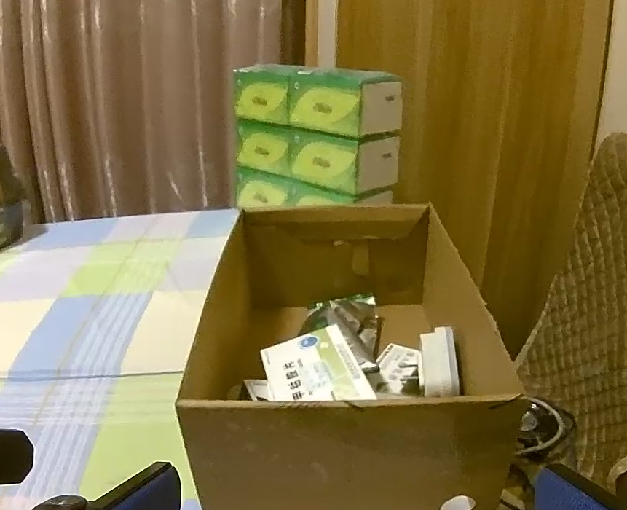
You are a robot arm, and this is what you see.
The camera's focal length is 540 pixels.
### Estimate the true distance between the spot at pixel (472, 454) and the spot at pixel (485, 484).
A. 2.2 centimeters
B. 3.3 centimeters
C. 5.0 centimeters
B

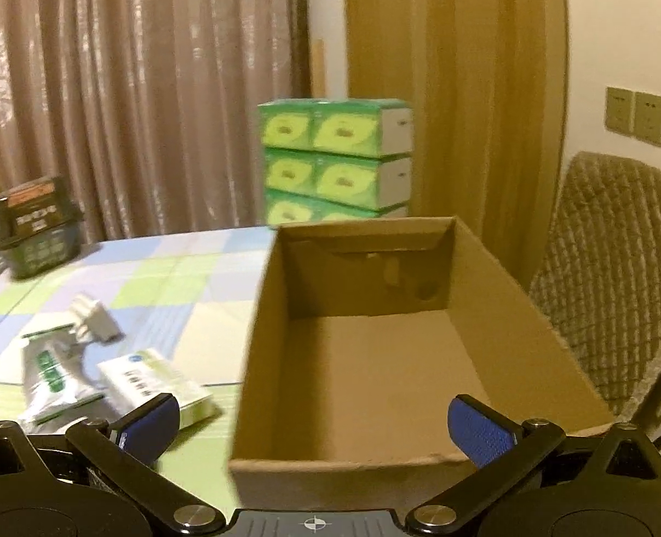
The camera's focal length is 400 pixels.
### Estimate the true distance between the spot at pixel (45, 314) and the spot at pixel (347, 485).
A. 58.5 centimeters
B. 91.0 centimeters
A

